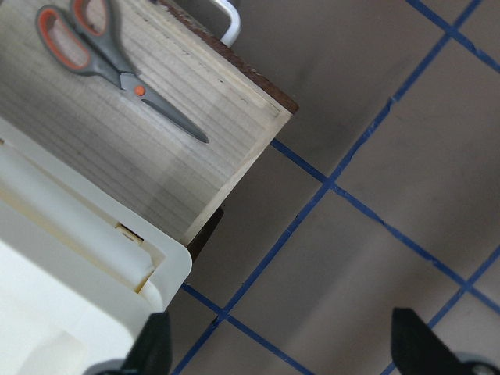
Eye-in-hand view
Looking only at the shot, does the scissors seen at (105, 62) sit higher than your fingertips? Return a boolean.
True
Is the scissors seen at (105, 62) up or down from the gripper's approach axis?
Up
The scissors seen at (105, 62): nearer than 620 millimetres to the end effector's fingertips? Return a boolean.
True
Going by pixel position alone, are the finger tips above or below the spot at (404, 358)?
Above
